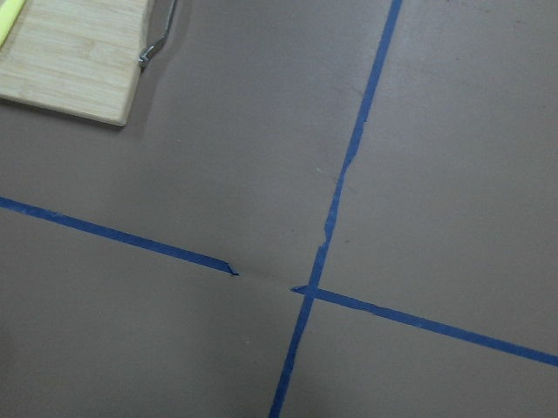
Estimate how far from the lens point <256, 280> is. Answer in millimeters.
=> 396
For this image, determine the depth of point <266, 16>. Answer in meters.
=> 0.411
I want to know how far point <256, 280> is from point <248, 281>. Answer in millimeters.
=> 9
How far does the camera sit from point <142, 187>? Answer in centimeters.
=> 40.0
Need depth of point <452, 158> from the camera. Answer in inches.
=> 15.9
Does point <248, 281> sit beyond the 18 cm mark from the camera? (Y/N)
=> Y.
